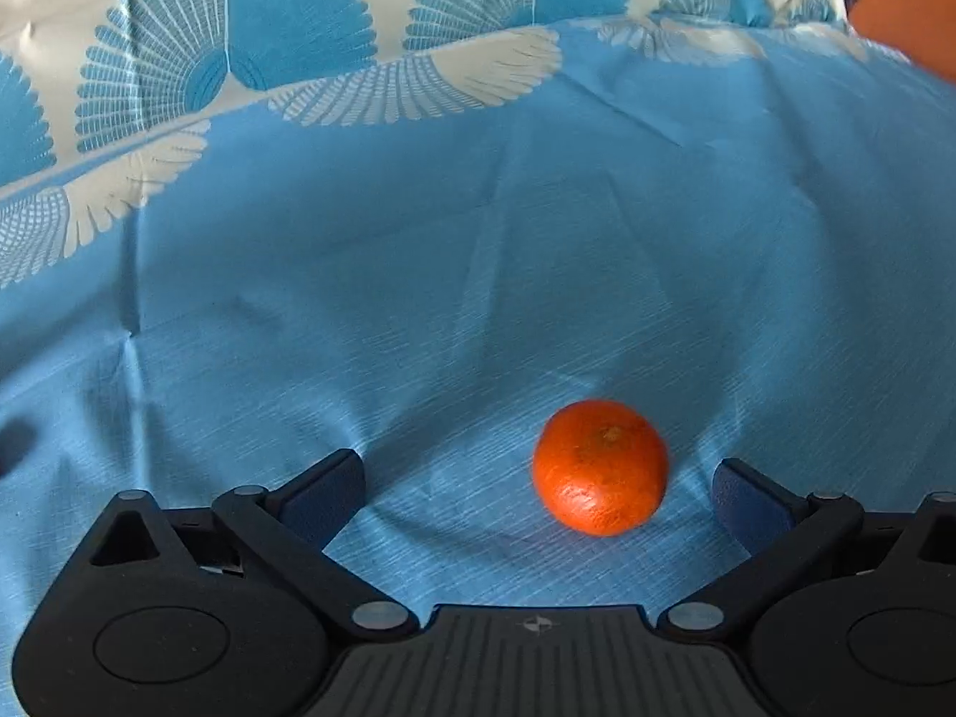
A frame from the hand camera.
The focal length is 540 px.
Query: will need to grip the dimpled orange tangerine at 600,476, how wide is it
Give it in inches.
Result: The width of the dimpled orange tangerine at 600,476 is 1.4 inches.
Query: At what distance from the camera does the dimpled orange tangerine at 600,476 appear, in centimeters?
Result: Relative to the camera, the dimpled orange tangerine at 600,476 sits at a depth of 12.4 centimeters.
